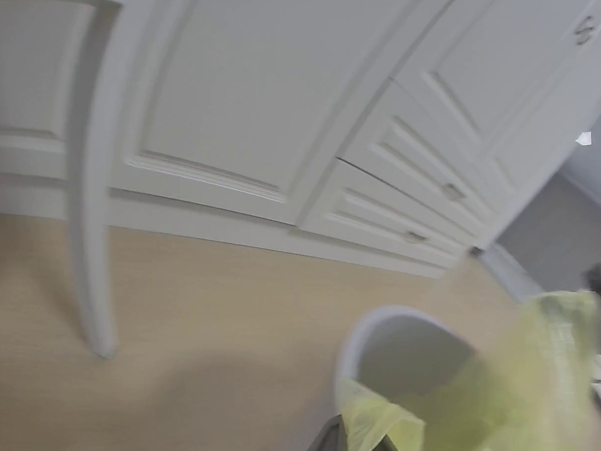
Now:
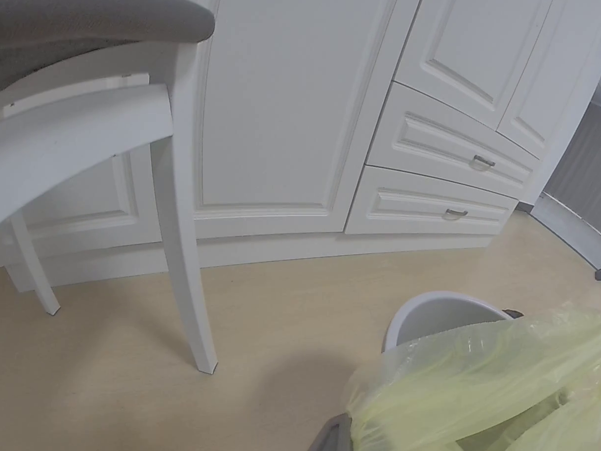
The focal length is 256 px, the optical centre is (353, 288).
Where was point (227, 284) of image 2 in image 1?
[151, 255]
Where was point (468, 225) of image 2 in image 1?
[425, 251]
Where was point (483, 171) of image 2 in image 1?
[452, 200]
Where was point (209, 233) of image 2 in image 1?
[145, 187]
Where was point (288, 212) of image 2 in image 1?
[241, 187]
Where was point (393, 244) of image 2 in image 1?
[346, 254]
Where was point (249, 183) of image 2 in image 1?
[205, 141]
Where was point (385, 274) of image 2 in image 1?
[332, 283]
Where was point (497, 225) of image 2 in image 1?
[452, 258]
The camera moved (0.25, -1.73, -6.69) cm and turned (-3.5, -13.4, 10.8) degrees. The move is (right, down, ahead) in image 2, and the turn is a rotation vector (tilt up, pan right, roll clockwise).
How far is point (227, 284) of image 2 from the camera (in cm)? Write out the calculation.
Match in image 1: (151, 255)
Lens distortion: too large to triangulate
Depth by eye ≈ 51.8 cm
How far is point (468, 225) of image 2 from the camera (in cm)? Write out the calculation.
Match in image 1: (425, 251)
Lens distortion: too large to triangulate
Depth by eye ≈ 87.9 cm
